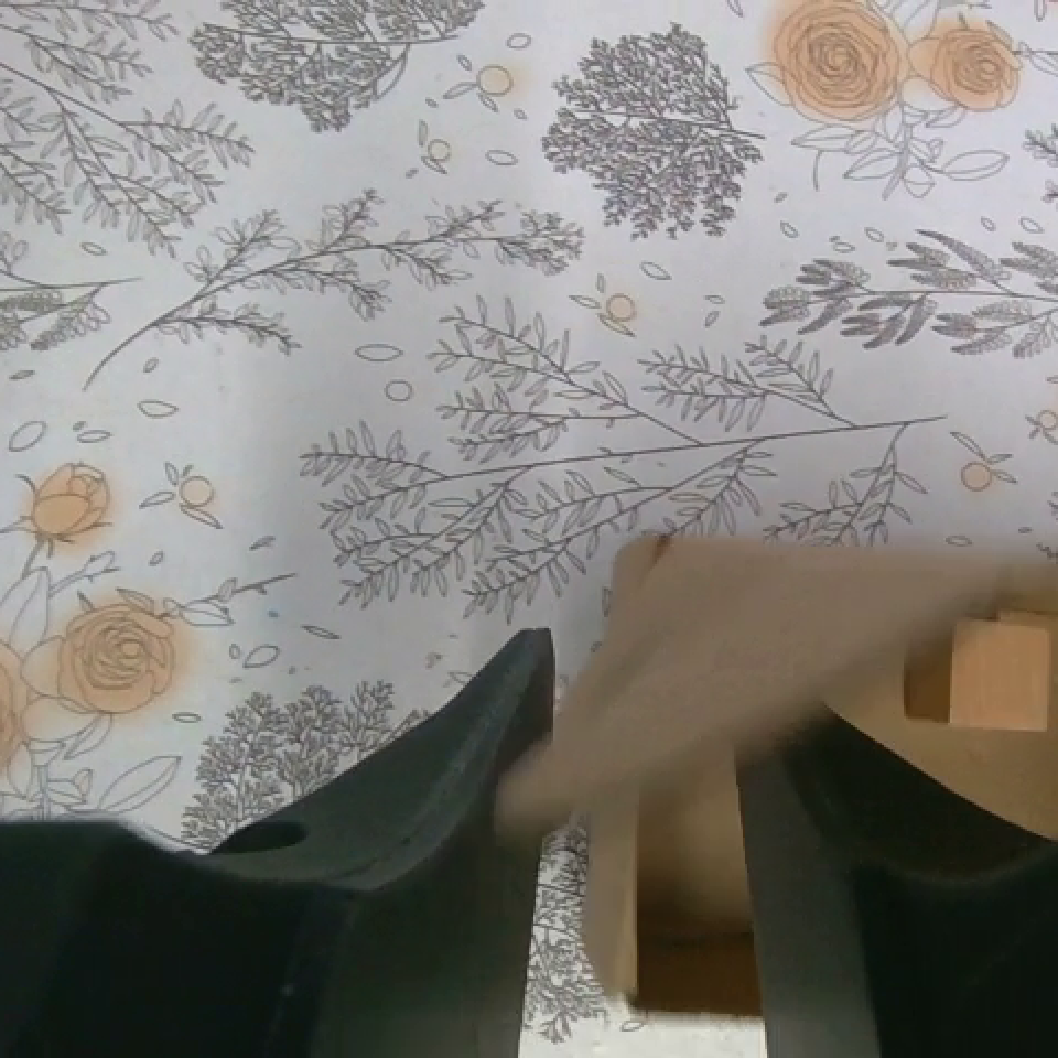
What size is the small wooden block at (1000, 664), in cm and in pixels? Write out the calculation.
Real size ≈ 2.5 cm
Edge pixels: (1000, 620), (1000, 728)
Apparent size = 728 - 620 = 108 px
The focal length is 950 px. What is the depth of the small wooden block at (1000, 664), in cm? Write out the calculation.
Depth = focal length * real size / apparent size = 950 * 2.5 / 108 = 22.0 cm
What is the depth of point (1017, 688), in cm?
22.5
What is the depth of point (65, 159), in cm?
24.0
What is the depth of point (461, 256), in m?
0.250
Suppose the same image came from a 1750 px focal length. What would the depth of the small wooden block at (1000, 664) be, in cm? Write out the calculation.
Depth = focal length * real size / apparent size = 1750 * 2.5 / 108 = 40.5 cm
